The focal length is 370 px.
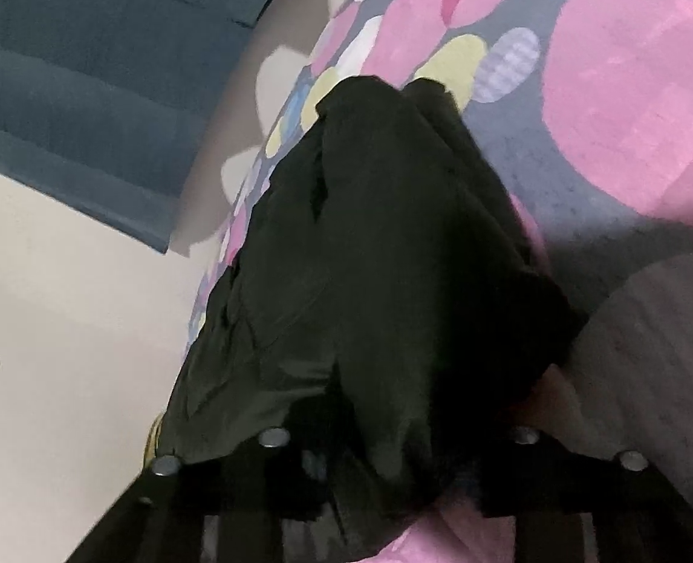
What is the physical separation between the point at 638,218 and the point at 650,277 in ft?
0.06

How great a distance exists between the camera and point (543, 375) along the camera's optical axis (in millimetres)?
93

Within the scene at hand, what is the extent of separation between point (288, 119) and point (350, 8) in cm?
21.8

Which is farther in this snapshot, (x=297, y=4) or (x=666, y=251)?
(x=297, y=4)

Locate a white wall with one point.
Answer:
(32, 322)

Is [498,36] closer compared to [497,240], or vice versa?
[497,240]

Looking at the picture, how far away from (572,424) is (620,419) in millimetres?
15

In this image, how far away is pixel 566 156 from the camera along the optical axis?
0.346 ft

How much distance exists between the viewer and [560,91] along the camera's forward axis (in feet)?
0.37

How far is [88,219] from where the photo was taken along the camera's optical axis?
3.094 feet

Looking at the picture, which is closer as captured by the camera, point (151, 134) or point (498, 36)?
point (498, 36)

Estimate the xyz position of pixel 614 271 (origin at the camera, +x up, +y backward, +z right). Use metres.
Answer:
(0.002, -0.082, 0.072)

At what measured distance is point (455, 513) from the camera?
0.327ft

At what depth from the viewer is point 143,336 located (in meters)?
1.31

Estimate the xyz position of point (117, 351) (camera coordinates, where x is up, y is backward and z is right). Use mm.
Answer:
(-275, -1251, -919)

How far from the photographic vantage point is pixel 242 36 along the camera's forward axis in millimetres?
633

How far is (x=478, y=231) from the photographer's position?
0.11m

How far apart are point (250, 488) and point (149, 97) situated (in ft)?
2.70
